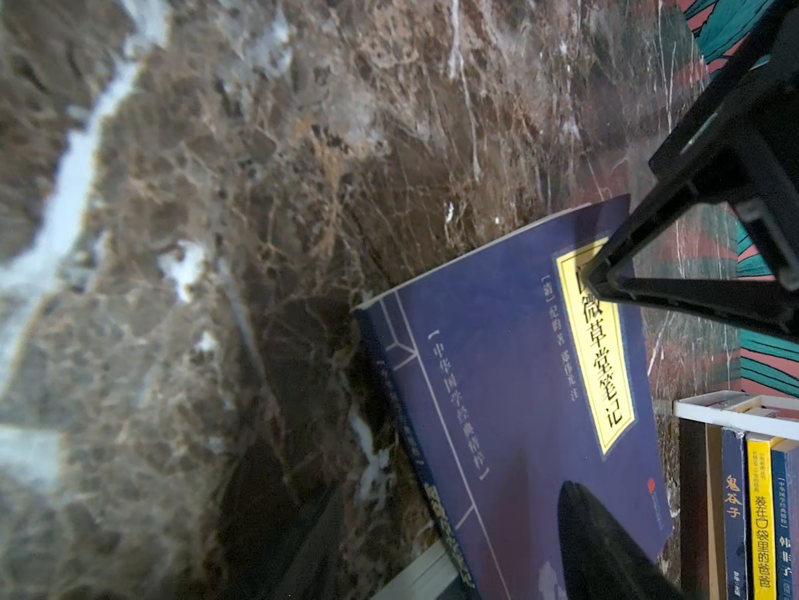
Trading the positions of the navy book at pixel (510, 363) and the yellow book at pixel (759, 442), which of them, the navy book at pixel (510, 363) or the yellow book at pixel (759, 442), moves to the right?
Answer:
the navy book
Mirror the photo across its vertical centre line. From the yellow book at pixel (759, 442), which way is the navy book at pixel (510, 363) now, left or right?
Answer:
right
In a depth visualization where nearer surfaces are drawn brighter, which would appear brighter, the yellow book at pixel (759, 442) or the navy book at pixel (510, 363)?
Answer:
the navy book
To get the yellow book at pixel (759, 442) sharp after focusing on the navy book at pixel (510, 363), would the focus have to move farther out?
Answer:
yes
